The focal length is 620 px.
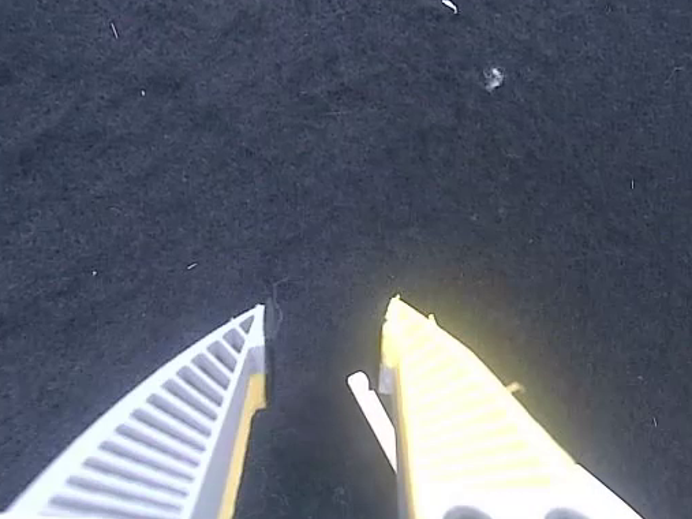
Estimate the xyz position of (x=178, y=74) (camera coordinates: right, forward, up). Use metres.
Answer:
(-0.053, 0.195, 0.059)

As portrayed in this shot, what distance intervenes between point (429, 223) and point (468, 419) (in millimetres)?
114

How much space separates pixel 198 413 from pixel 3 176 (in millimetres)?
111

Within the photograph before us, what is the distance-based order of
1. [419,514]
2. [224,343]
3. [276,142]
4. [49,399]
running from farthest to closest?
[276,142] > [49,399] > [224,343] > [419,514]

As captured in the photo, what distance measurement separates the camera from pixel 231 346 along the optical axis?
0.415 feet

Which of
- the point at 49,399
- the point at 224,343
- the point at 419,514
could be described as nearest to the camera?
the point at 419,514

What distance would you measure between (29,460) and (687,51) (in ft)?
0.938

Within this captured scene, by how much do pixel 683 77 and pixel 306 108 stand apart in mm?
166

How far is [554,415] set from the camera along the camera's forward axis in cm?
20.6

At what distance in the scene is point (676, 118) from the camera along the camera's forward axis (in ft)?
0.833

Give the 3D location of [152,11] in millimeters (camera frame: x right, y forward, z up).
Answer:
(-63, 198, 80)

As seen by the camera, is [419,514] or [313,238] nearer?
[419,514]

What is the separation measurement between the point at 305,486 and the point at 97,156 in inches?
4.43

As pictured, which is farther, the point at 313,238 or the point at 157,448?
the point at 313,238

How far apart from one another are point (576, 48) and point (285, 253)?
149mm

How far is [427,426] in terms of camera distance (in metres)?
0.101

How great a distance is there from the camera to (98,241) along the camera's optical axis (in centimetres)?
17.6

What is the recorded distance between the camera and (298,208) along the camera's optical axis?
7.73 inches

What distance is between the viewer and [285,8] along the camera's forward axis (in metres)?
0.212

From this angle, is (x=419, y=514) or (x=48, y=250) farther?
(x=48, y=250)

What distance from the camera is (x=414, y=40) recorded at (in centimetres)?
22.5

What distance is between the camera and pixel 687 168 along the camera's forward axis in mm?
249

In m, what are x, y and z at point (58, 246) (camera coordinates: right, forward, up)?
(-0.080, 0.173, 0.004)
